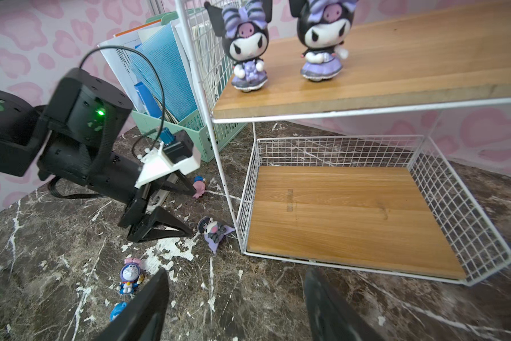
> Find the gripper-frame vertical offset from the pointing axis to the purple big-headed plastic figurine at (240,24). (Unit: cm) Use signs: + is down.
-11.4
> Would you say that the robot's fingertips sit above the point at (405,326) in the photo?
yes
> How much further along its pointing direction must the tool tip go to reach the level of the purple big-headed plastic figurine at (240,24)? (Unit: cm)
10.5
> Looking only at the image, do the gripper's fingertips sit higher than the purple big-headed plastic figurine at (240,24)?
no
